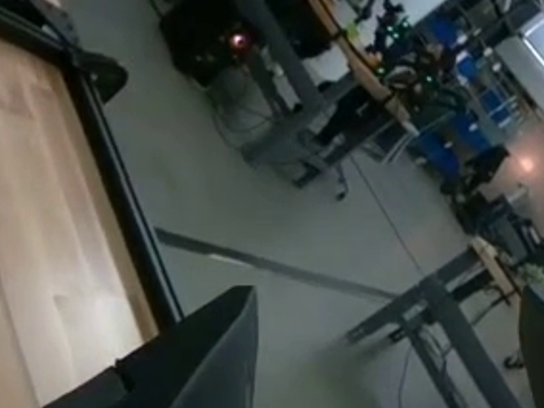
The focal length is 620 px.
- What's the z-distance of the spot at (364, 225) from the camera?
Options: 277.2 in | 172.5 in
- 172.5 in
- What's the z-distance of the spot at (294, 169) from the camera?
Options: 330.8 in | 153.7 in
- 153.7 in
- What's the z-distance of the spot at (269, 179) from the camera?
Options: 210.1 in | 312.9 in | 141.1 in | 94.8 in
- 141.1 in
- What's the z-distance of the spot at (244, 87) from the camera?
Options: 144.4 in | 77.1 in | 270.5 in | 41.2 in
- 144.4 in
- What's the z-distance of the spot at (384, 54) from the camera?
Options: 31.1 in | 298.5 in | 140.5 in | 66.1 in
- 140.5 in
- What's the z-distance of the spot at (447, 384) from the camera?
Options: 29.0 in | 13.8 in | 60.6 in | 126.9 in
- 126.9 in
